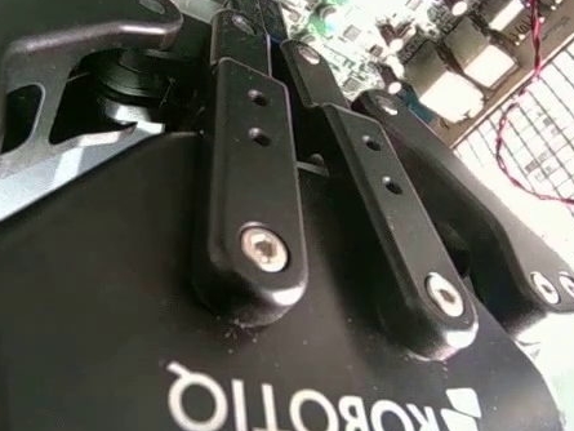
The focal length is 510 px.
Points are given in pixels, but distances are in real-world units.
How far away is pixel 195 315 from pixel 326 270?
2.6 cm

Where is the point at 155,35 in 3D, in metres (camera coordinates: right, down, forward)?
(-0.028, -0.039, 0.107)

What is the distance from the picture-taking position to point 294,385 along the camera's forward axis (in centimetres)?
6.6

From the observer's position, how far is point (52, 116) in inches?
3.85

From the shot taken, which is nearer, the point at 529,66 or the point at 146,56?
the point at 146,56

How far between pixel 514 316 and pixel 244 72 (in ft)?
0.23

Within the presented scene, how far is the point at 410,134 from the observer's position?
0.13 metres

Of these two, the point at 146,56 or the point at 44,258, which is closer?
the point at 44,258

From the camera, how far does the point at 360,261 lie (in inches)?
3.52

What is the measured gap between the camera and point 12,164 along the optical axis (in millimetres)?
93

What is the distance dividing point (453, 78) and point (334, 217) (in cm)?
14.7

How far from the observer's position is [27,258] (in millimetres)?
60

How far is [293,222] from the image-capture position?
0.08m

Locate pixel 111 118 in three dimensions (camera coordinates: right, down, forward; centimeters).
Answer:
(-3.9, -2.2, 11.1)

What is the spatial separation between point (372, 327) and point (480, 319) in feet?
0.08

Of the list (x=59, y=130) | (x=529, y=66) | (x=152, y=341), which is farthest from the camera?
(x=529, y=66)

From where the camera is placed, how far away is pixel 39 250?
0.06m

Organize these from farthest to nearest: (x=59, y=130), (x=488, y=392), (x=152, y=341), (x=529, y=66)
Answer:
(x=529, y=66) > (x=59, y=130) > (x=488, y=392) > (x=152, y=341)

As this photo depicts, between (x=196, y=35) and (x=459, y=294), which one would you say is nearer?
(x=459, y=294)

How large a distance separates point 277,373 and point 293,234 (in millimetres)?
20

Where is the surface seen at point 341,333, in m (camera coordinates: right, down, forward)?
(0.008, 0.017, 0.076)

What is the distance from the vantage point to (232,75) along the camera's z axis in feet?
0.33
